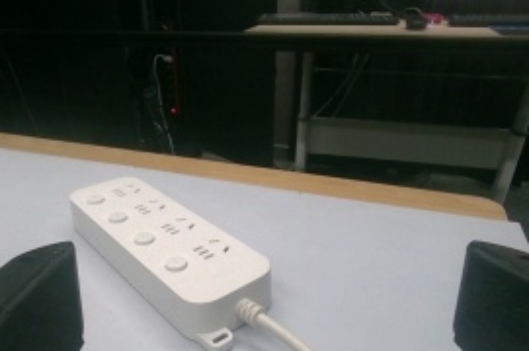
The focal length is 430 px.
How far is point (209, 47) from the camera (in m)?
1.106
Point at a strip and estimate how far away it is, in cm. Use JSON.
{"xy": [168, 254], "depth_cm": 28.9}
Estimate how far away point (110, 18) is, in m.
1.538
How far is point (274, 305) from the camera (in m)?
0.288
